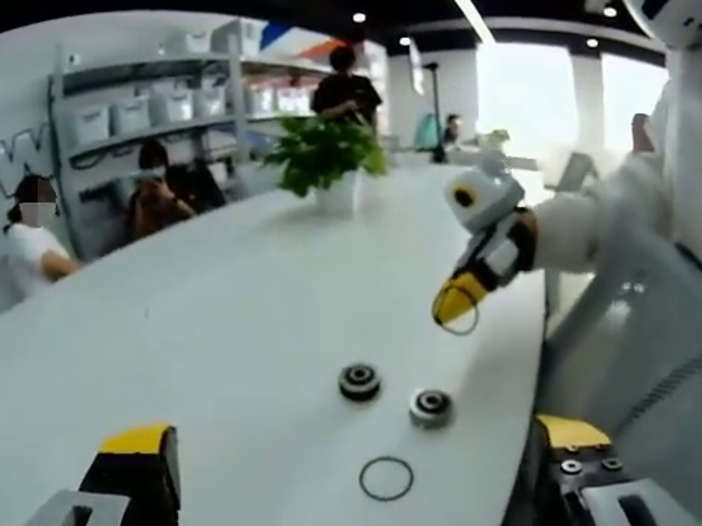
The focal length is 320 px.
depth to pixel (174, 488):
0.07 m
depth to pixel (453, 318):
0.27 m
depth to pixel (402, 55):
4.40 m
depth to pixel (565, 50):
3.23 m
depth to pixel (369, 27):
3.80 m
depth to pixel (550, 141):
3.93 m
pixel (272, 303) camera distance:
0.50 m
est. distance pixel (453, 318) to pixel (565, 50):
5.43 m
